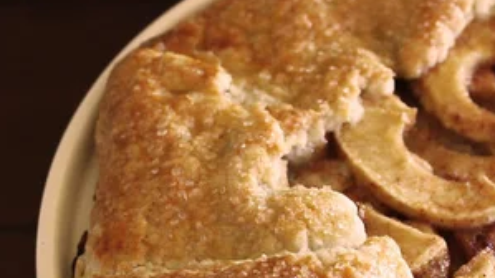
The depth of the baked apple slice @ x=414, y=172 is 51.0 centimeters.
